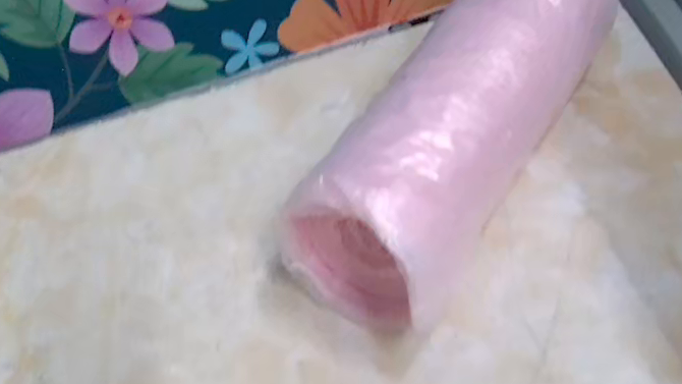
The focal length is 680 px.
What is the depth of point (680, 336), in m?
0.202
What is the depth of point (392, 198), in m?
0.194
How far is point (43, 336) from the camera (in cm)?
26.6
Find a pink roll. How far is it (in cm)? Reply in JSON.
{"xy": [386, 215], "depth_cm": 19.2}
